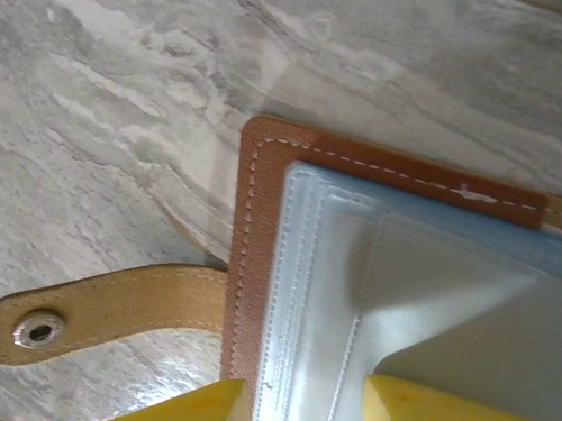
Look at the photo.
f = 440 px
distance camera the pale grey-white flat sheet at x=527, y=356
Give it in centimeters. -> approx. 7.5 cm
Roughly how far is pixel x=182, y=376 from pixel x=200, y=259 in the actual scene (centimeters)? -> approx. 4.7 cm
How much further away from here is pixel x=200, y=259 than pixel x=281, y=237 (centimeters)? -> approx. 2.0 cm
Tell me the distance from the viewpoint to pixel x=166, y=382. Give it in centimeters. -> approx. 14.3 cm
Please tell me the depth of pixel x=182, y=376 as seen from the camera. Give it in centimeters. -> approx. 13.8 cm
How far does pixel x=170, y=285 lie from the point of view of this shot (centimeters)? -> approx. 11.2 cm
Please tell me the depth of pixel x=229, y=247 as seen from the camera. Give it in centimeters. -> approx. 10.9 cm
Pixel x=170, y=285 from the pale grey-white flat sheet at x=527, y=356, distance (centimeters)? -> approx. 8.1 cm
